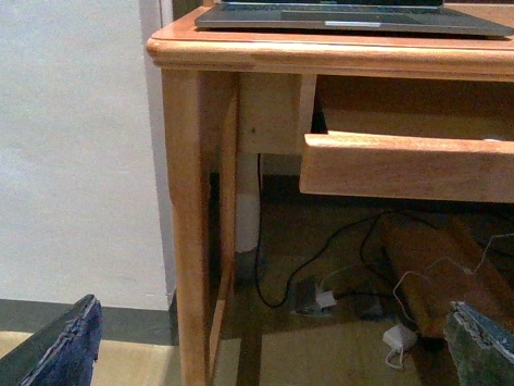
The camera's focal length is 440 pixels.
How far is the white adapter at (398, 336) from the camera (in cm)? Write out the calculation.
Real size ≈ 5.8 cm
Opposite edges: (391, 329), (410, 348)
Apparent size = √((410 - 391)² + (348 - 329)²) = 27 px
Depth = focal length × real size / apparent size = 440 × 5.8 / 27 = 94.5 cm
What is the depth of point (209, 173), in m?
0.512
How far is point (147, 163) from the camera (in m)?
0.767
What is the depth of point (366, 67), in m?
0.370
